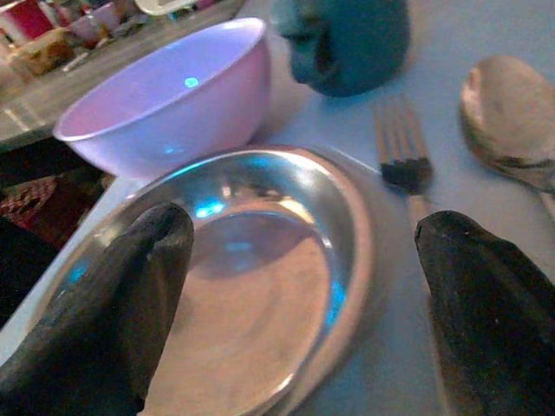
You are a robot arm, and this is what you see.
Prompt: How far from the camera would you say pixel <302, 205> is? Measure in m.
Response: 0.160 meters

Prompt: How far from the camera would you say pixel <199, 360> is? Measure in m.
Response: 0.132 meters

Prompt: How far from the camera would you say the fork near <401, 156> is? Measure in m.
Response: 0.162 meters

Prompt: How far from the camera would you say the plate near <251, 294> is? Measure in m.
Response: 0.146 meters

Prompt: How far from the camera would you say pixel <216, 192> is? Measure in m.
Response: 0.181 meters

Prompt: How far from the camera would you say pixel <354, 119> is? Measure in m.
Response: 0.207 meters

